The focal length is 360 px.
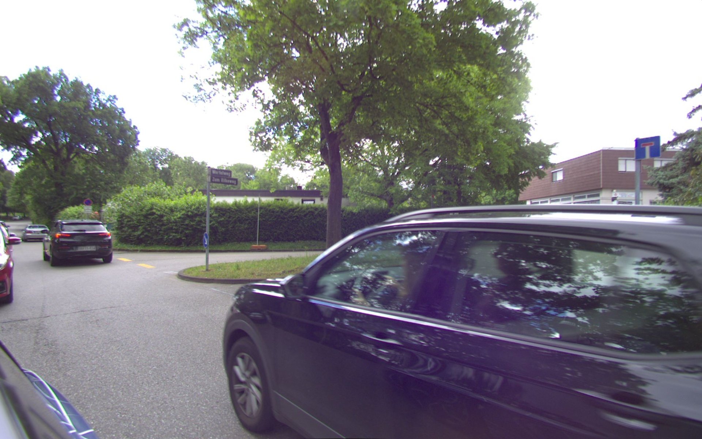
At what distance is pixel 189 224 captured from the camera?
1990 centimetres

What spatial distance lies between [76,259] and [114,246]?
115 cm

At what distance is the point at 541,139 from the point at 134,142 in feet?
148

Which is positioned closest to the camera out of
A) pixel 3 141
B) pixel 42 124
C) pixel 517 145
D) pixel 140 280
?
pixel 140 280

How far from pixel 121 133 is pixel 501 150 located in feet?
138

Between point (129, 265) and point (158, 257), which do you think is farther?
point (158, 257)

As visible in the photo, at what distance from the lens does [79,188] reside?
40.5 meters

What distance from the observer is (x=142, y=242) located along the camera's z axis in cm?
2072

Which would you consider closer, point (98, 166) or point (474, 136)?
point (474, 136)

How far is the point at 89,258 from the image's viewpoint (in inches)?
485

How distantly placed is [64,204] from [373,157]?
37.5 metres

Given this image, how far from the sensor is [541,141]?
2993cm

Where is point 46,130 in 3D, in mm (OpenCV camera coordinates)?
(-34682, -9853, 42262)

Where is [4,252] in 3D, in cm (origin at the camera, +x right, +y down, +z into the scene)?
(-645, 63, 690)

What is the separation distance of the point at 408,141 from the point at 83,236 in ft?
43.8

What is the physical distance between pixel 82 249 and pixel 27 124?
42.0m

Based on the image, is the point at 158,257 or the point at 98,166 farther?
the point at 98,166

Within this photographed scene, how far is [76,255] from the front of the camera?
12.0 m

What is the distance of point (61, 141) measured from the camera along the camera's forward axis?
140ft

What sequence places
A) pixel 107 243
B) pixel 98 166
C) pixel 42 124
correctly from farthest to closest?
pixel 98 166 → pixel 42 124 → pixel 107 243

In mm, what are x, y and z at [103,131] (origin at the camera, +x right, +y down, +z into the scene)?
(-29110, -10112, 43876)

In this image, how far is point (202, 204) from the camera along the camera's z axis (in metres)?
20.2

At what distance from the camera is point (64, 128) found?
138ft
